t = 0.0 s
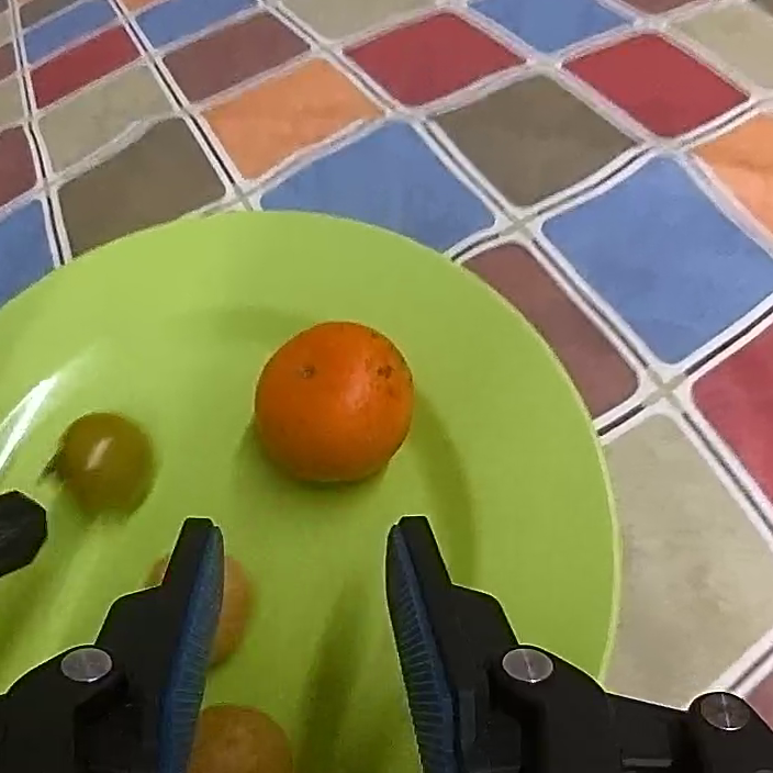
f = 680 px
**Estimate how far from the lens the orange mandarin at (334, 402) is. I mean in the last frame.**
Maybe 15.6 cm.

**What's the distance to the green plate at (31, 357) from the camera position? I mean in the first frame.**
Its depth is about 21.4 cm.

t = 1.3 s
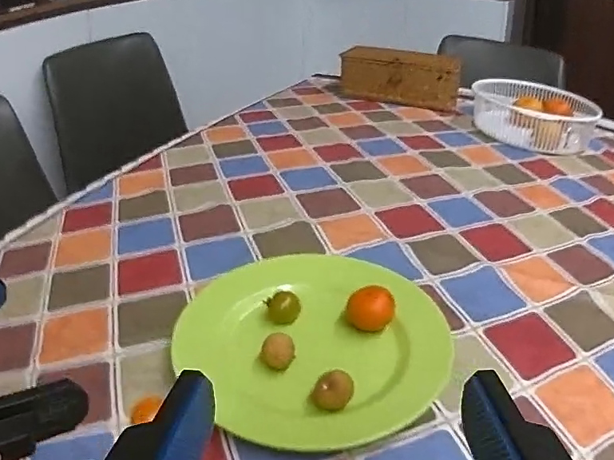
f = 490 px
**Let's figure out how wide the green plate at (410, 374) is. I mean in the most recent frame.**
Approximately 21.9 cm.

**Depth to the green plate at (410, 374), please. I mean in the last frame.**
35.5 cm, roughly.

